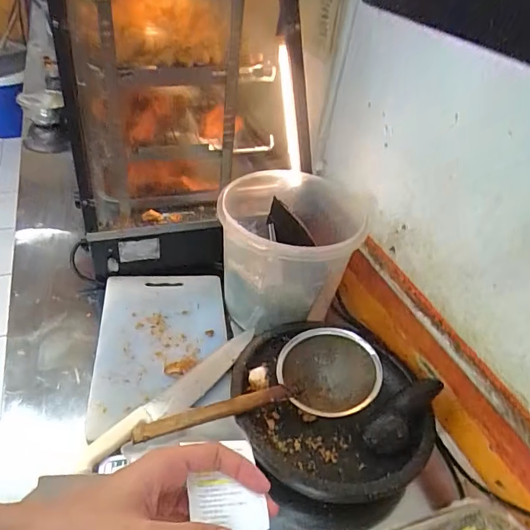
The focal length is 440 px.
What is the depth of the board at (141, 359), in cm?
77.8
